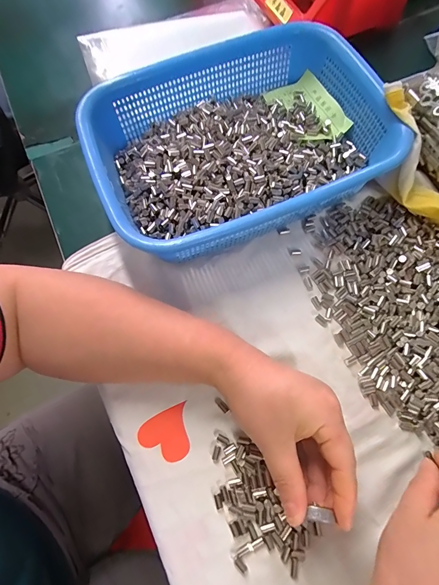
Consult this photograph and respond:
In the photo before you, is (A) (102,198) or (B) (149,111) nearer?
(A) (102,198)

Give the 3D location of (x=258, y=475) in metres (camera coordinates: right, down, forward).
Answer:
(0.032, 0.150, 0.261)

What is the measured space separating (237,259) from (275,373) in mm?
138

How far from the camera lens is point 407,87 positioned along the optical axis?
11.35 inches

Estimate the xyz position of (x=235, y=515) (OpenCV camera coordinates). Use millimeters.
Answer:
(13, 176, 252)

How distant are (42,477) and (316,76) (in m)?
0.57

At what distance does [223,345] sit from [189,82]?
0.29m

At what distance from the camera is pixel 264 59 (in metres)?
0.35

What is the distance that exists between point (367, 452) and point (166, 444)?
170mm

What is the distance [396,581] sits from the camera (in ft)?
0.64

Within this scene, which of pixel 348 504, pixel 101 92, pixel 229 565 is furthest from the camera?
pixel 101 92

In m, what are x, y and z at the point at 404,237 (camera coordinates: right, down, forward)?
(0.181, -0.054, 0.313)

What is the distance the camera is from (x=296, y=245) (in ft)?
1.09

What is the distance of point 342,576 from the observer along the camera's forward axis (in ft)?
0.78

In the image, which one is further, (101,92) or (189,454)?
(101,92)

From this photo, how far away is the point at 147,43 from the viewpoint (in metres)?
0.39

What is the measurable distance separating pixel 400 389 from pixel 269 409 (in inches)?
5.51

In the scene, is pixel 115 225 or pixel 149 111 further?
pixel 149 111

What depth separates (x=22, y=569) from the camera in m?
0.23

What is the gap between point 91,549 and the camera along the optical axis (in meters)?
0.40

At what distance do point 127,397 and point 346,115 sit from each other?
0.37 m

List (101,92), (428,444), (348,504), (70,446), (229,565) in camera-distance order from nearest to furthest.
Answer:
(348,504), (229,565), (428,444), (101,92), (70,446)

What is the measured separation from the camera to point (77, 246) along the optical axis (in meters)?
0.33
